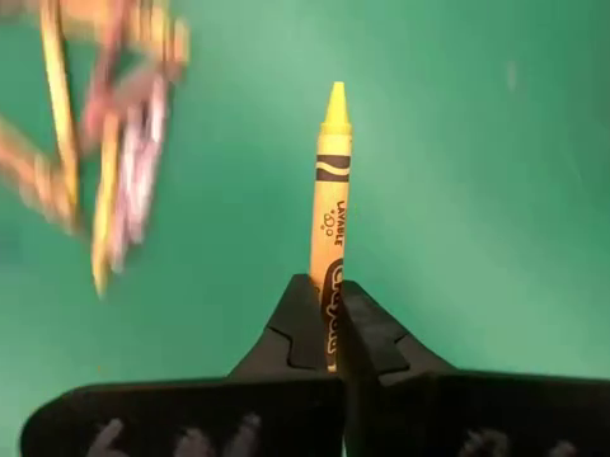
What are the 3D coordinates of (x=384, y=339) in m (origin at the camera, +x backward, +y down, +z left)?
(-0.072, 0.019, -0.014)

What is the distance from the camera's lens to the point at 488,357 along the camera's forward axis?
0.267m

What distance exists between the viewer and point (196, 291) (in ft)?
0.835

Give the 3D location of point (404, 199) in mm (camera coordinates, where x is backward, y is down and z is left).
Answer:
(-255, -17, -60)

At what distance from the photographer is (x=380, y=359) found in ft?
0.217

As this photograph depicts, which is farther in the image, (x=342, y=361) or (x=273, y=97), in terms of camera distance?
(x=273, y=97)

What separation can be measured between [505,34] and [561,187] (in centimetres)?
9.7

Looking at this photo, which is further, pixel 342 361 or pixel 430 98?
pixel 430 98

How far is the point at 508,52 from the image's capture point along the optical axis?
0.249m

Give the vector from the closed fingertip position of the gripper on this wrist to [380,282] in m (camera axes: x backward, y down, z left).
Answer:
(-0.150, 0.014, -0.041)

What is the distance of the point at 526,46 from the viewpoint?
249 mm

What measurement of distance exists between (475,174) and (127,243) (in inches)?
8.47

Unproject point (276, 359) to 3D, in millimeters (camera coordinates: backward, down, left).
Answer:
(-66, 21, 5)

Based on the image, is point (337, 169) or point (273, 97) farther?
point (273, 97)

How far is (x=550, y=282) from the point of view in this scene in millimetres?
264

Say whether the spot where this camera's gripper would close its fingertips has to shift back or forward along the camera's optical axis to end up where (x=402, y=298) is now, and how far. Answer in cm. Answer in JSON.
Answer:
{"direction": "forward", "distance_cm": 15.1}

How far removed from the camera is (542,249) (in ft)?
0.858

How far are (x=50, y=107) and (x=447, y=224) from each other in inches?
9.82

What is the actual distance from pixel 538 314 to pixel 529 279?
0.076 feet

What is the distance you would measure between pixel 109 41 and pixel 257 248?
0.149m

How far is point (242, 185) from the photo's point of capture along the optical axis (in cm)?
25.0

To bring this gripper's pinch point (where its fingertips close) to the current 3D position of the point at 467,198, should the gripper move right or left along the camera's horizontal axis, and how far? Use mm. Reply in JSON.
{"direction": "right", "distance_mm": 93}

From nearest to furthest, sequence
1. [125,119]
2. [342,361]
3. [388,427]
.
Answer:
[388,427] → [342,361] → [125,119]

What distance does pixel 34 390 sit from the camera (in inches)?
10.04

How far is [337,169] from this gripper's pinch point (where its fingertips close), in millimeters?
34

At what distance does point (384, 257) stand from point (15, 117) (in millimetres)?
237

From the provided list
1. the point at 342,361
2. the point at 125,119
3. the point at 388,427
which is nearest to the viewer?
the point at 388,427
